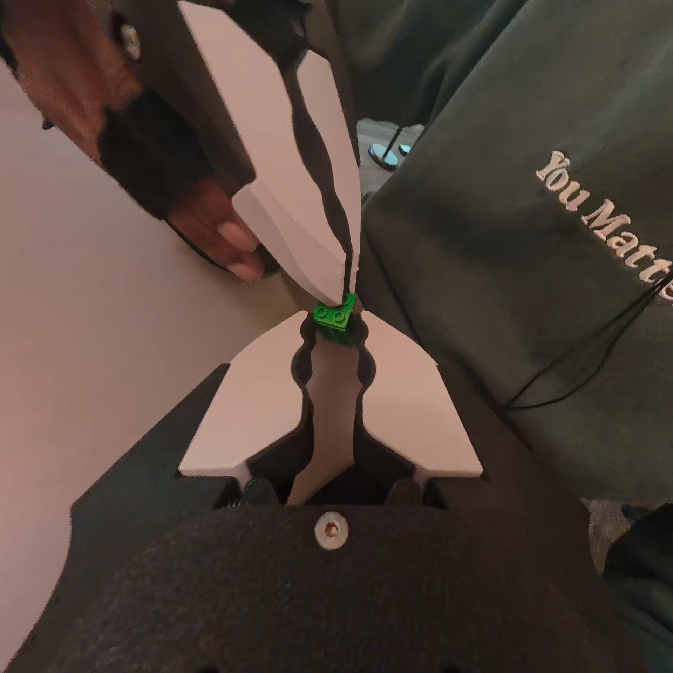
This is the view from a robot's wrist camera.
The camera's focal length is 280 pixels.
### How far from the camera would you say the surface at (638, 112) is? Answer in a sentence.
Relative to the camera, the surface at (638, 112) sits at a depth of 6.1 inches.

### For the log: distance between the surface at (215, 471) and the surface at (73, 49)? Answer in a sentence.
The estimated distance from the surface at (73, 49) to the surface at (215, 471) is 5.1 inches.

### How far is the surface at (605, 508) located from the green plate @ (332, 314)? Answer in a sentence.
The real-world distance between the surface at (605, 508) and the green plate @ (332, 314) is approximately 39.7 inches.

